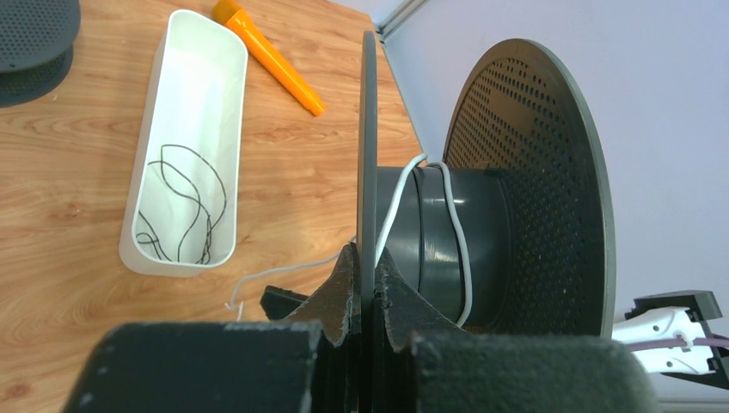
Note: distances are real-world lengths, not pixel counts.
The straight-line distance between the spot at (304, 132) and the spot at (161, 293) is 35.2 cm.
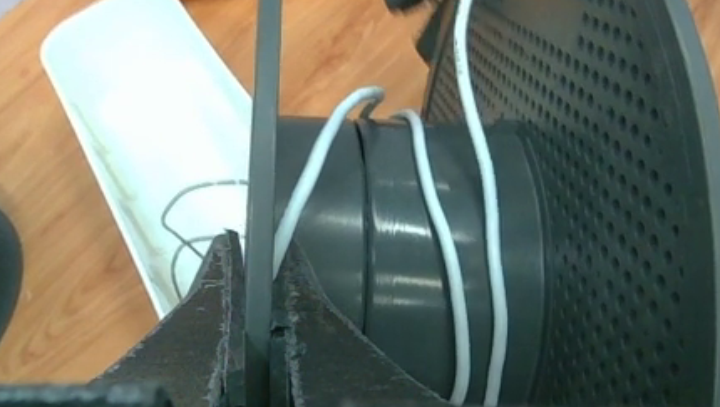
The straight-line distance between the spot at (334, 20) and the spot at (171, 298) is 27.1 cm.
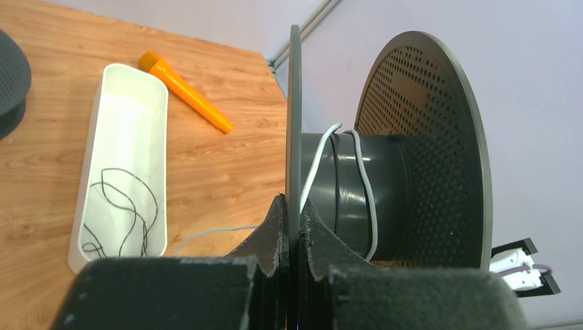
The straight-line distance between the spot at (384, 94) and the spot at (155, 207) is 40.8 cm.
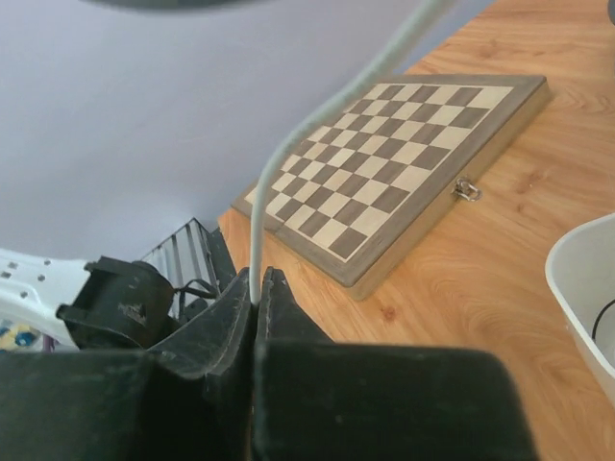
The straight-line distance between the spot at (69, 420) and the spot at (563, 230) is 36.5 cm.
